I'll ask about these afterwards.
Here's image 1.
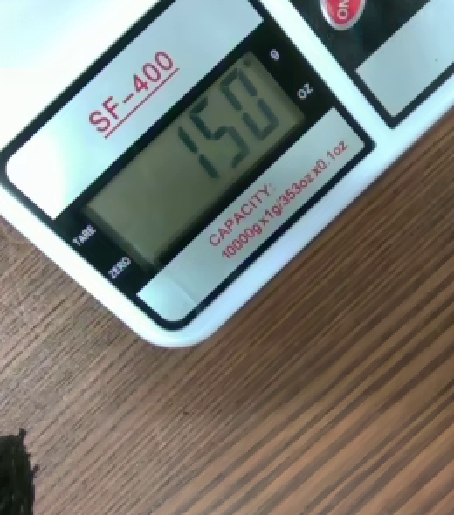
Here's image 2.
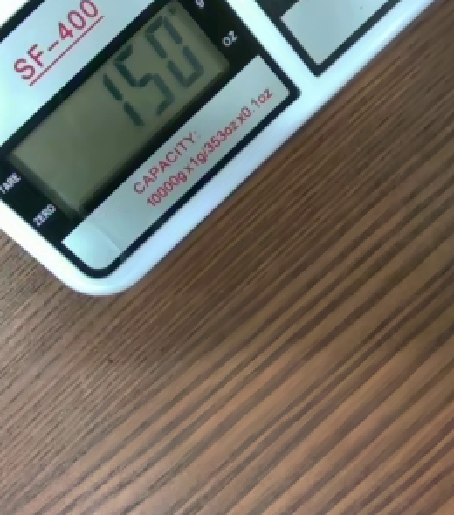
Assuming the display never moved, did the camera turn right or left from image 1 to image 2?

right

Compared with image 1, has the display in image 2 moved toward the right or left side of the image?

left

